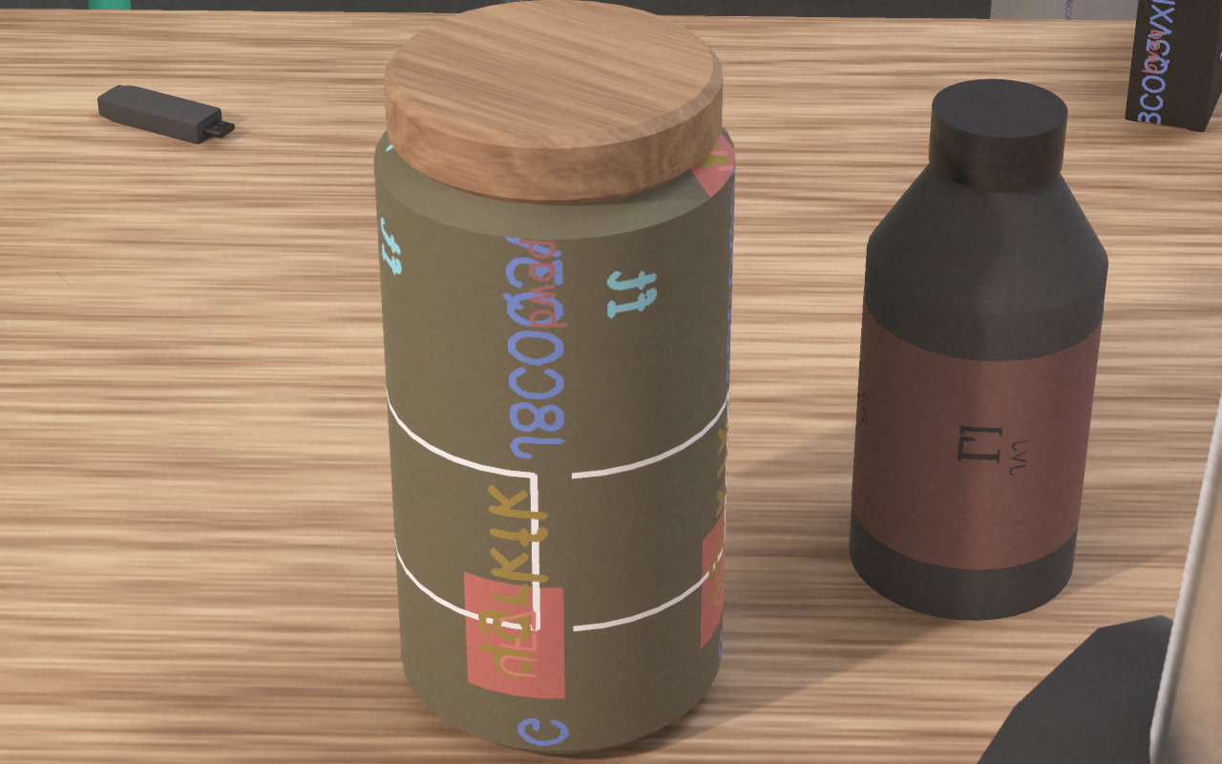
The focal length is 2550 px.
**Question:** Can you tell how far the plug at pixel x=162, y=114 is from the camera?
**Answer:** approximately 82.4 cm

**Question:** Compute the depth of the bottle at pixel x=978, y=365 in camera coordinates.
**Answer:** approximately 57.0 cm

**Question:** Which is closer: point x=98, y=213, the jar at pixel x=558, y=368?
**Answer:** the jar at pixel x=558, y=368

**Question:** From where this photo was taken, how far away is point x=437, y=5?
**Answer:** approximately 264.4 cm

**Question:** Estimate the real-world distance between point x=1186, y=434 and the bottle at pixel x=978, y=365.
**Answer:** approximately 12.9 cm

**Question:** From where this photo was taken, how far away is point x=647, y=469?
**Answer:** approximately 52.5 cm

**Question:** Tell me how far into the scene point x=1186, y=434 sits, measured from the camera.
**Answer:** approximately 67.7 cm

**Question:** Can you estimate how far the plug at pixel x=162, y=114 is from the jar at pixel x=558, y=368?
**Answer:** approximately 35.5 cm

